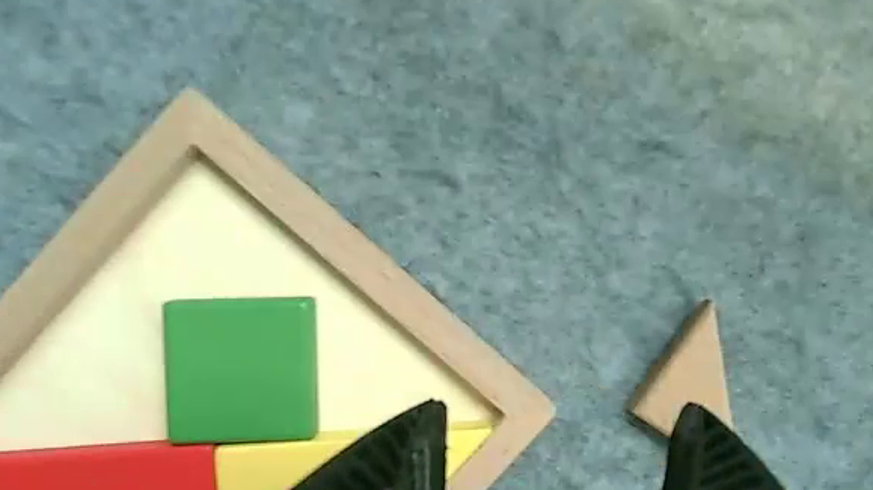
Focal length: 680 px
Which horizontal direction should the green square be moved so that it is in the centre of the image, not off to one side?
right
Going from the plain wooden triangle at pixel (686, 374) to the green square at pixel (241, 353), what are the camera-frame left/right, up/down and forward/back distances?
left 109 mm; up 6 mm; back 6 mm
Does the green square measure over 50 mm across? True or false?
false
